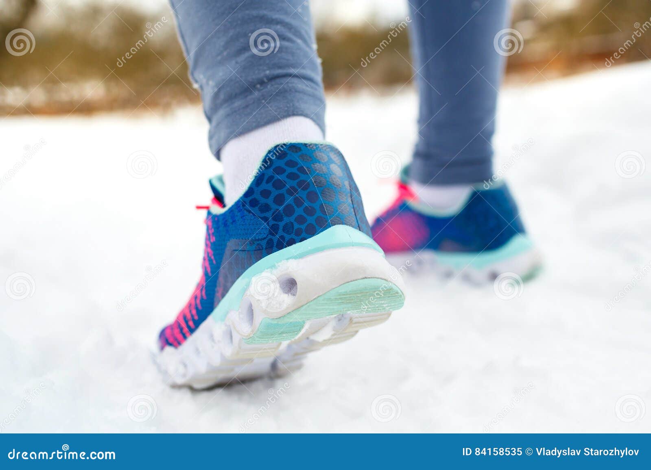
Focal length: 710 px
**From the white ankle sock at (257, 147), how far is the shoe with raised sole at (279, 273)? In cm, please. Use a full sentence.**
The estimated distance from the shoe with raised sole at (279, 273) to the white ankle sock at (257, 147) is 10.3 cm.

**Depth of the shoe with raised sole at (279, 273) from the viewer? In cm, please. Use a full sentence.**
Looking through the camera, the shoe with raised sole at (279, 273) is about 44.2 cm away.

